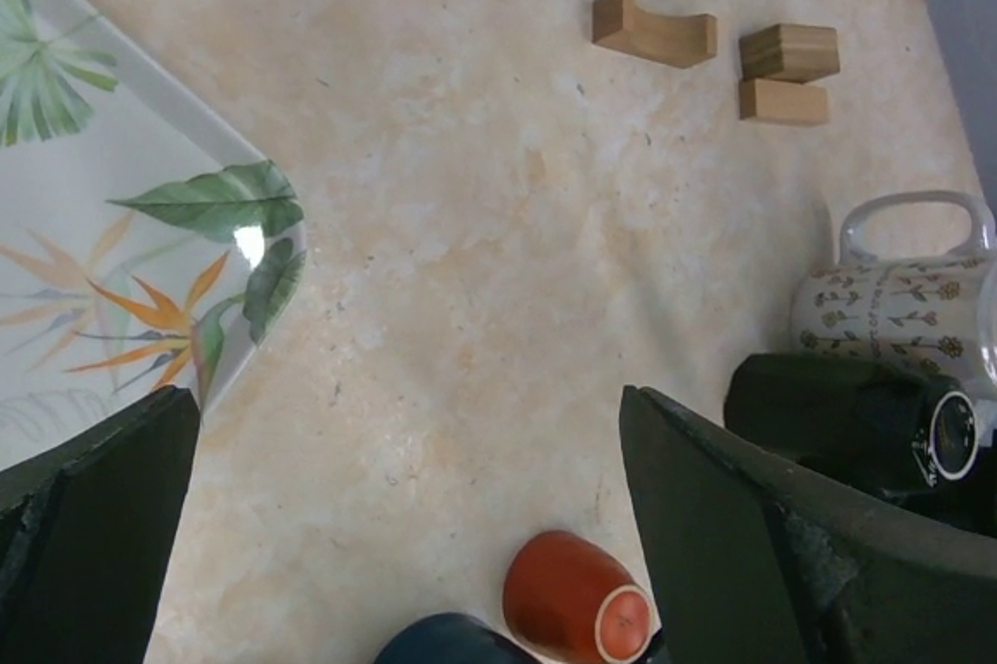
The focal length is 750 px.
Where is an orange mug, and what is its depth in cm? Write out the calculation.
Position in the image: (576, 601)
Opposite edges: (511, 566), (646, 643)
Size in pixels = sqrt((646 - 511)**2 + (643 - 566)**2) = 155 px
Physical size ~ 7.3 cm
Distance = focal length * physical size / size in pixels = 750 * 7.3 / 155 = 35.3 cm
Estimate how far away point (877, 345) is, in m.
0.452
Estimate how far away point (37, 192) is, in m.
0.286
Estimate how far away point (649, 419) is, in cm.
13.1
